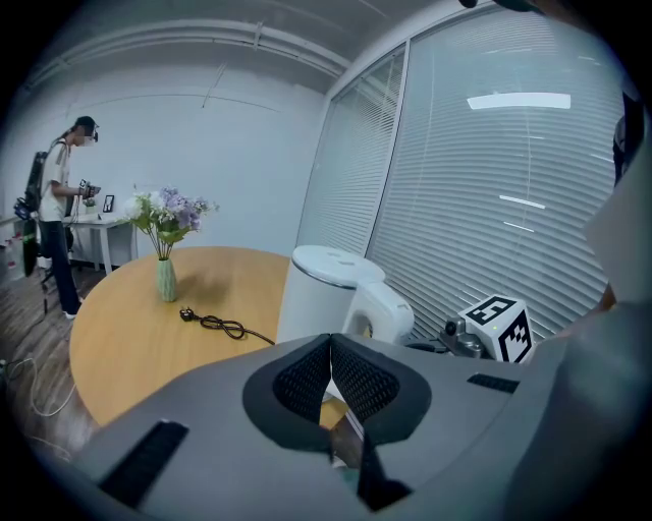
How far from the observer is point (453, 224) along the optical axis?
16.28 inches

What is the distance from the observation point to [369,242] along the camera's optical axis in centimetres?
72.2

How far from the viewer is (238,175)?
1.366m

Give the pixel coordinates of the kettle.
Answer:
(321, 294)

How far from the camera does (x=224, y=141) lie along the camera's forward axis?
121.8 cm

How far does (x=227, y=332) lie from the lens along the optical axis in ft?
1.029

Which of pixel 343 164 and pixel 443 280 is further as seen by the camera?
pixel 343 164

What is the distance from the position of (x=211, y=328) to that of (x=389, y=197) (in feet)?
2.654

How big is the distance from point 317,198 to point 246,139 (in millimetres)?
1068

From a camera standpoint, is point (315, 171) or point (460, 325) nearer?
point (460, 325)

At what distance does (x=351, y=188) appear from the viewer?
0.908 meters

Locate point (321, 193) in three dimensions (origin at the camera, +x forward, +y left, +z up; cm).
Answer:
(128.2, 4.4, 58.2)

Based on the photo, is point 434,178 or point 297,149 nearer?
point 434,178

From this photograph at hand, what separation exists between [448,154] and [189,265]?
1.118 metres

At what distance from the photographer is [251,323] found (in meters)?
0.369

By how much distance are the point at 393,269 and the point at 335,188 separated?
0.768 metres

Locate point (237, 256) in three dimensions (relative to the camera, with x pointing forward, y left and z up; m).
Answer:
(0.754, 0.472, 0.017)

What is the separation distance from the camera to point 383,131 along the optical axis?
26.62 inches
